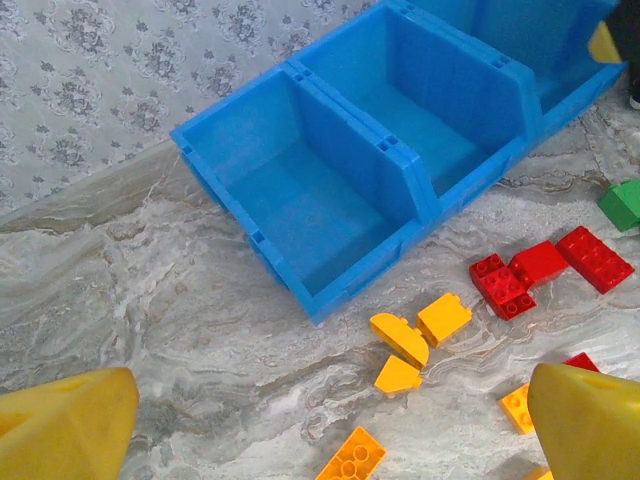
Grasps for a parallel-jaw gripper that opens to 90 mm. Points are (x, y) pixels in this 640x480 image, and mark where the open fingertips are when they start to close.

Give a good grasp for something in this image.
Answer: [[475, 251], [547, 298]]

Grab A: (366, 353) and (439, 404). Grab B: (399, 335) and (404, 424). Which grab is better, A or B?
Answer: A

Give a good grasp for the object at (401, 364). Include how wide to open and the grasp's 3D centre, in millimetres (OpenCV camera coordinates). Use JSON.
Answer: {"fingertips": [[376, 366], [425, 394]], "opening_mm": 50, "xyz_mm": [70, 130, 365]}

